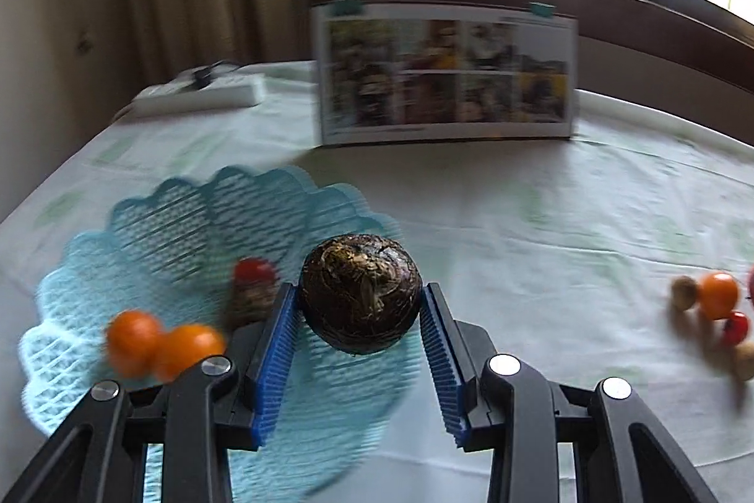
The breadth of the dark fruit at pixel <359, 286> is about 36 mm.
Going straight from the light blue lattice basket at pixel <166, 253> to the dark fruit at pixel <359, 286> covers 186 mm.
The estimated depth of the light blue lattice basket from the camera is 236 mm.
